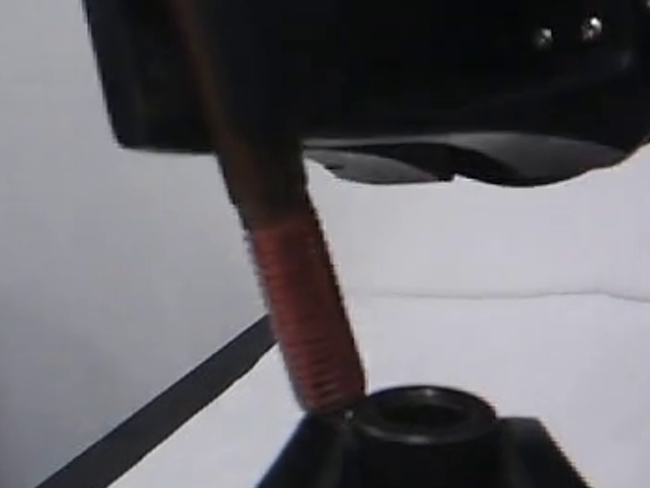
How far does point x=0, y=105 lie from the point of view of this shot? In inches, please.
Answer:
40.9 in.
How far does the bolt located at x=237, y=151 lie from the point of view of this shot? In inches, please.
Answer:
4.0 in.
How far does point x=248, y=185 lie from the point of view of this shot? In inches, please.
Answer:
4.1 in.
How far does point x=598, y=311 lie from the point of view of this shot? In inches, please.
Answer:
30.8 in.
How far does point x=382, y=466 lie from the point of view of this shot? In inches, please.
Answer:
4.0 in.
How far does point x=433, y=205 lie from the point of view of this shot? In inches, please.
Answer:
33.9 in.
